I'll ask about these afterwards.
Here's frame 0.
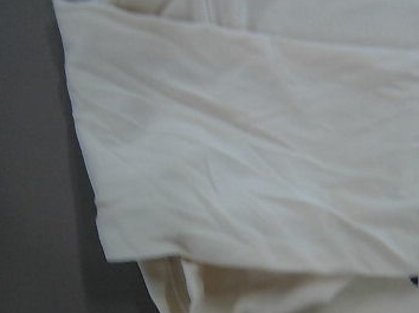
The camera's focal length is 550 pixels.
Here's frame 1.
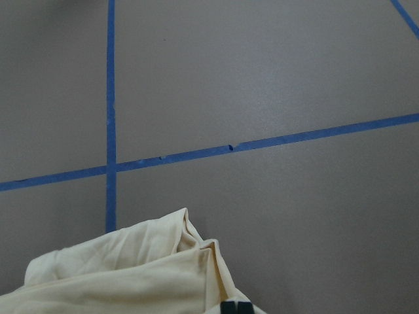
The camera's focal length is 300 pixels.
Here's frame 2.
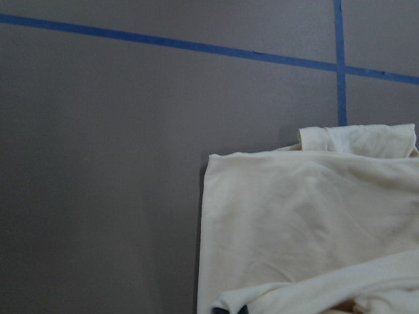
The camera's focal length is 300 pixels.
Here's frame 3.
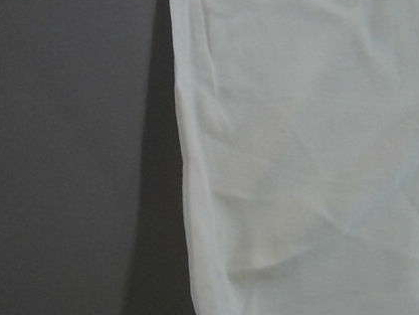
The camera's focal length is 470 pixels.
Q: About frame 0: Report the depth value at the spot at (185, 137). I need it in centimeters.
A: 28.8 cm
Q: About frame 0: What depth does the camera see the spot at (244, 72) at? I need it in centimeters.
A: 31.1 cm
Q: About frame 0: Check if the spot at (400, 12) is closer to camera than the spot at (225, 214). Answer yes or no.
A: No
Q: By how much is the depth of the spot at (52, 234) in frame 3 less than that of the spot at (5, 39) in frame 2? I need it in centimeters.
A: 11.9 cm
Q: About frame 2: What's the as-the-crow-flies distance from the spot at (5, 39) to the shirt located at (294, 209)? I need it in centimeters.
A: 33.0 cm
